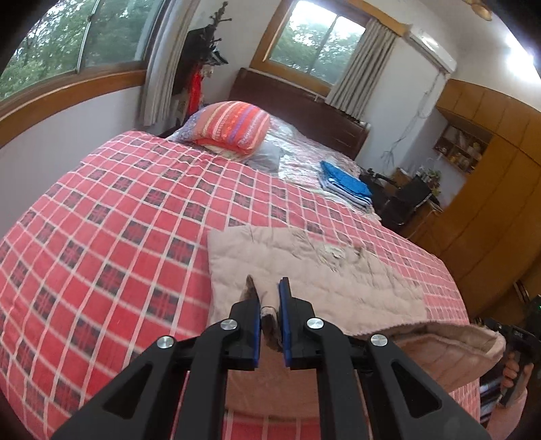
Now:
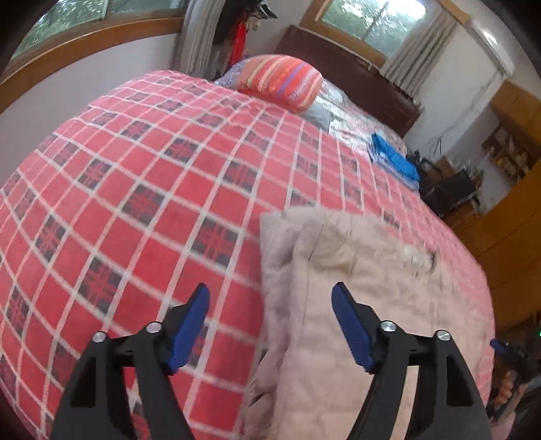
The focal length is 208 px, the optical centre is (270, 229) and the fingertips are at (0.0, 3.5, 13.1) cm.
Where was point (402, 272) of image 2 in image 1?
[323, 264]
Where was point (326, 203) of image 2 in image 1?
[256, 223]
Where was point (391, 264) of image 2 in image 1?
[310, 258]
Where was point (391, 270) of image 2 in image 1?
[310, 263]
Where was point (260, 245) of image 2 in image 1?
[208, 251]
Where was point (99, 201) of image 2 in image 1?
[105, 231]
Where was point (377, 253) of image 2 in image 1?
[295, 251]
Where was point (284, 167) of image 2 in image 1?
[225, 202]
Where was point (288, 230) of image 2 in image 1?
[223, 240]
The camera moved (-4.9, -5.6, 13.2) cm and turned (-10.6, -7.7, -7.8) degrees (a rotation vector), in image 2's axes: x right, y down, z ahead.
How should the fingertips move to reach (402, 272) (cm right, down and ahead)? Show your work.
Match in image 1: (323, 264)
Lens distortion: too large to triangulate
Estimated depth ≈ 27.7 cm
Right of the camera ≈ 21.0 cm
Down from the camera ≈ 6.8 cm
Offset = (right, down, depth) − fingertips = (21.0, 6.8, 27.7) − (0.0, 3.5, 13.1) = (21.0, 3.3, 14.6) cm
Is that point where the fingertips would close? no
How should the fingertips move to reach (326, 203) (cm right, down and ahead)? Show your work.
Match in image 1: (256, 223)
Lens distortion: too large to triangulate
Estimated depth ≈ 30.1 cm
Right of the camera ≈ 8.4 cm
Down from the camera ≈ -3.9 cm
Offset = (right, down, depth) − fingertips = (8.4, -3.9, 30.1) − (0.0, 3.5, 13.1) = (8.4, -7.4, 17.0) cm
Is that point where the fingertips would close? no
